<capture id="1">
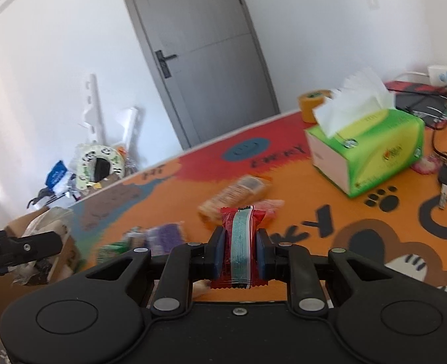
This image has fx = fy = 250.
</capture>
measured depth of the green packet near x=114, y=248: 27.4 cm
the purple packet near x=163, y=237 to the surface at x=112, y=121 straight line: 182.9 cm
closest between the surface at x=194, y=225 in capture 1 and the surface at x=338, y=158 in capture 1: the surface at x=338, y=158 in capture 1
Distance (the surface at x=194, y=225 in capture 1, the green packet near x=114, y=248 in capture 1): 11.0 cm
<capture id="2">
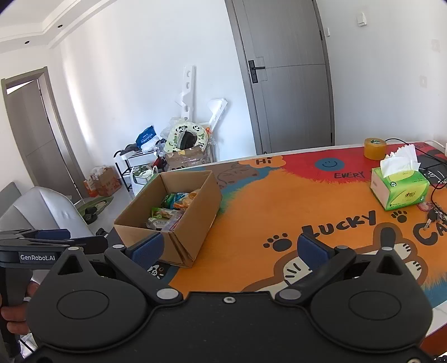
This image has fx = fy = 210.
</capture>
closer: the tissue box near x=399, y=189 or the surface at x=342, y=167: the tissue box near x=399, y=189
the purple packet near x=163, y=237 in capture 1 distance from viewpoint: 27.1 cm
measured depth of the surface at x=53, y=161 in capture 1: 184.4 cm
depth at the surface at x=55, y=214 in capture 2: 73.4 cm
